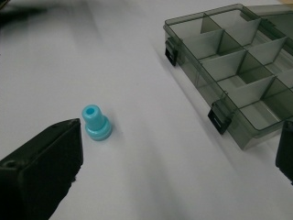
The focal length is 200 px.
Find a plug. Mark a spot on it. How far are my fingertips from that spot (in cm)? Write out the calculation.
Where the fingertips would meet: pixel (174, 121), depth ≈ 11.2 cm
Plug: pixel (95, 122), depth ≈ 19.4 cm
Ahead = object depth − fingertip depth = 19.4 − 11.2 = 8.2 cm
Right of the fingertips ≈ -7.1 cm
Down from the fingertips ≈ 0.6 cm
Distance = √(ahead² + right² + down²) = √(8.2² + (-7.1)² + 0.6²) = 10.9 cm
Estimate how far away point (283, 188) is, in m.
0.180
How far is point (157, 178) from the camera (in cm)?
18.9
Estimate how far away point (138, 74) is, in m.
0.274
